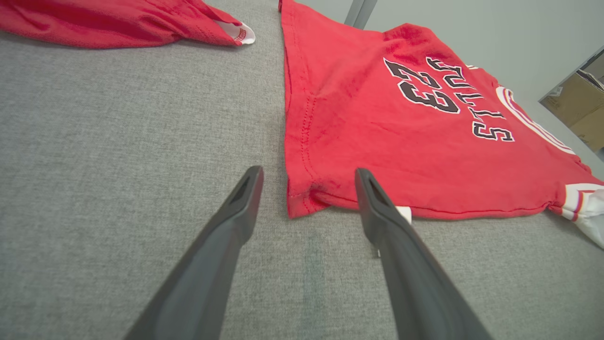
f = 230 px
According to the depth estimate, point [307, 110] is 175 millimetres from the camera.
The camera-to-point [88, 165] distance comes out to 116 millimetres.
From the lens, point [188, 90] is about 163 millimetres away.
